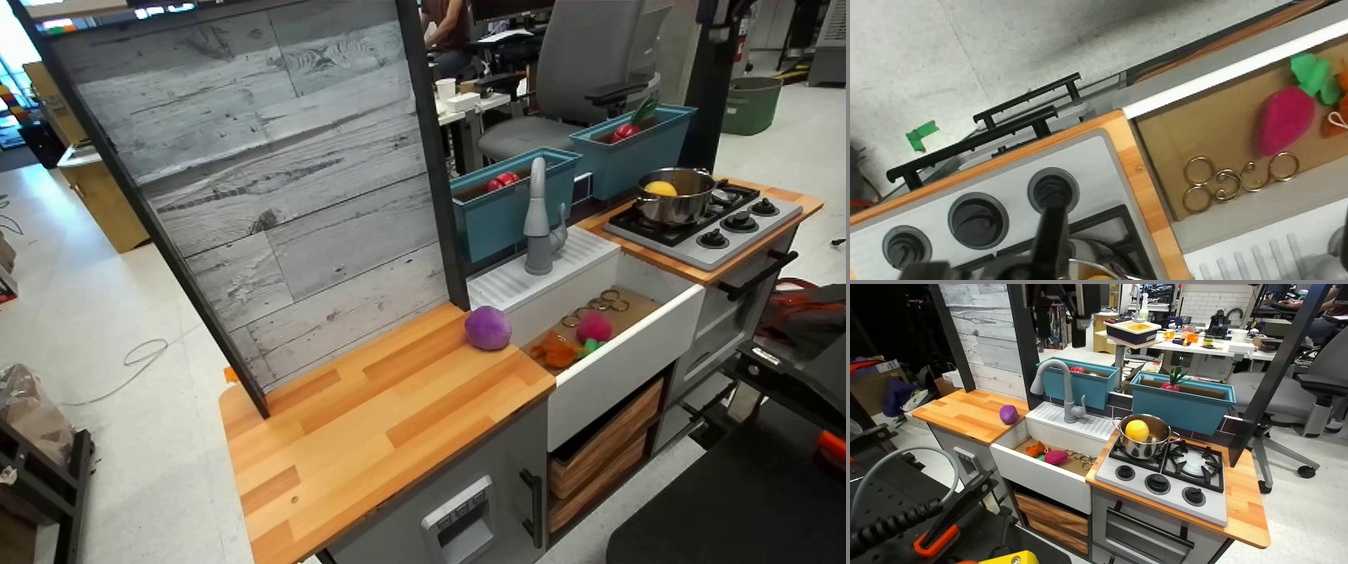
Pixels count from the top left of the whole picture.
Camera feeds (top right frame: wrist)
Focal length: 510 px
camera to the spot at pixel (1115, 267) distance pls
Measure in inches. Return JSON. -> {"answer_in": 18.6}
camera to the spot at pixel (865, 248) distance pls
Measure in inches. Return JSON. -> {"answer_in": 20.0}
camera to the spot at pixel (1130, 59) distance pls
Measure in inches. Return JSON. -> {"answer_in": 39.8}
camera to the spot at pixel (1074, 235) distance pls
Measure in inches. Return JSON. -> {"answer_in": 19.3}
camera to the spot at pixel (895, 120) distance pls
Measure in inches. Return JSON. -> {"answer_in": 42.0}
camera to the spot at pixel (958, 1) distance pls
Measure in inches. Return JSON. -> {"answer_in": 39.6}
